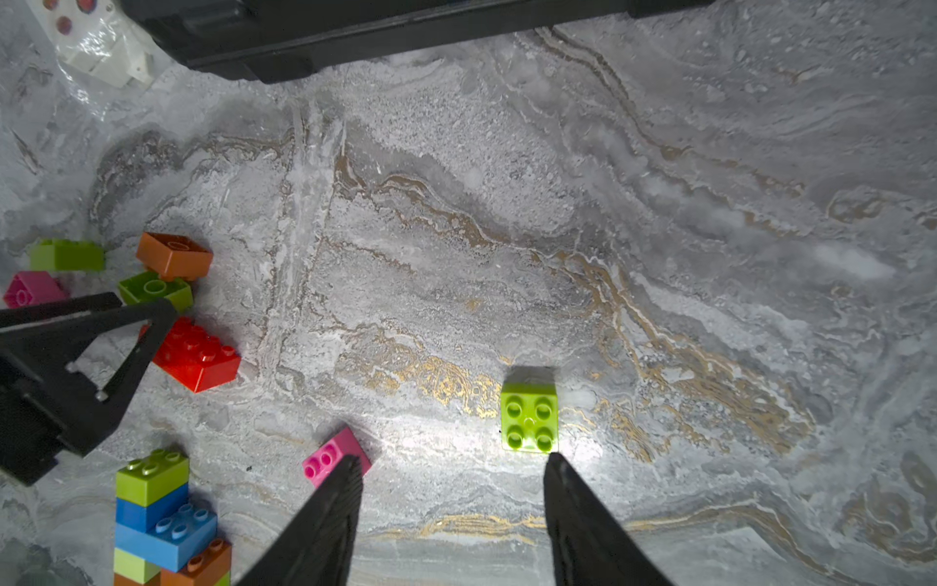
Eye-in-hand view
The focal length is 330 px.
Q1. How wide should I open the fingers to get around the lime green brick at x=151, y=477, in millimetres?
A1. It's about 32 millimetres across.

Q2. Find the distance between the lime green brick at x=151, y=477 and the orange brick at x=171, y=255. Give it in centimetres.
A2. Estimated: 15.8 centimetres.

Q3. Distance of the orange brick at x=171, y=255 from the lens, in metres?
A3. 0.232 metres from the camera.

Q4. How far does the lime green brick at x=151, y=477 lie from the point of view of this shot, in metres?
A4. It's roughly 0.247 metres from the lens.

